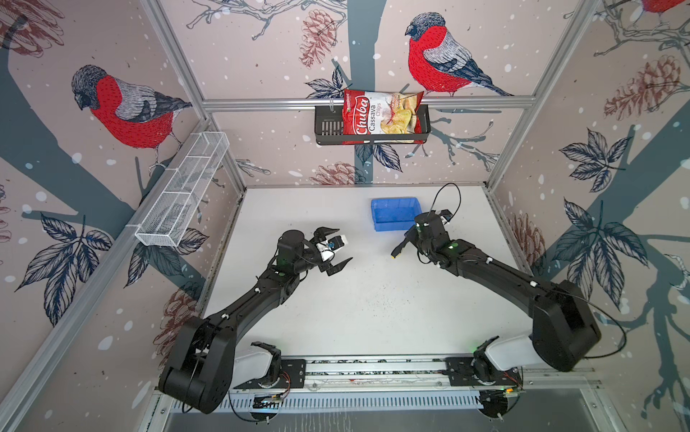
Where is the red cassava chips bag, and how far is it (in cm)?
(366, 112), 89.1 cm
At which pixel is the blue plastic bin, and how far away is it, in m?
(389, 215), 1.110 m
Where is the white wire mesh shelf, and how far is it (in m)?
(170, 216), 0.726 m
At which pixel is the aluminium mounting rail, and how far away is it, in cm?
(325, 374), 75.9 cm
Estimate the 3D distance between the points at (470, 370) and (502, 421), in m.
0.126
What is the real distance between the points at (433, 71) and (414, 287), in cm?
74.9
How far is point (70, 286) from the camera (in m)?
0.527
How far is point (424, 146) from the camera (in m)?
1.125
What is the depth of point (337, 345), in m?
0.805
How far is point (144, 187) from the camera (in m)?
0.719
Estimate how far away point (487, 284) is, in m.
0.663
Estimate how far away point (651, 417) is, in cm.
62.1
